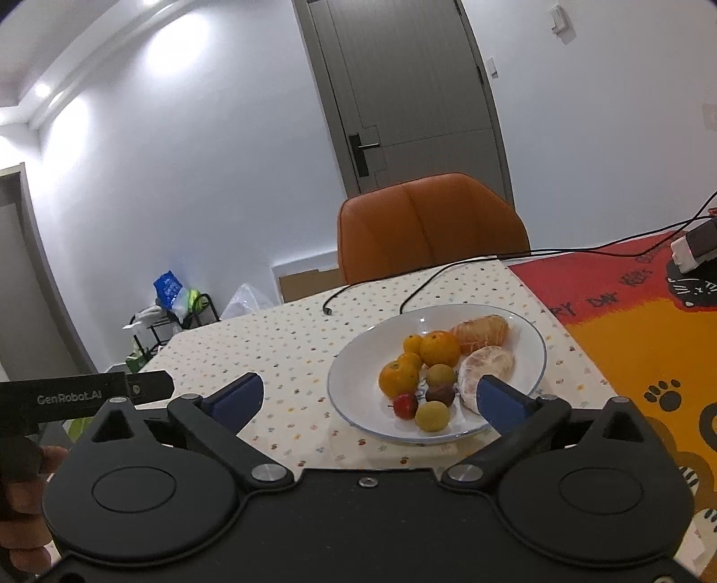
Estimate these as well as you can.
the white plate at column 533, row 341 distance to camera:
28.9 cm
pixel column 573, row 121 camera depth:
88.1 cm
pixel column 542, row 320 distance from viewpoint:
36.2 cm
further back: pixel column 198, row 59 or pixel column 488, row 286:
pixel column 198, row 59
estimated depth of pixel column 536, row 414:
7.7 cm
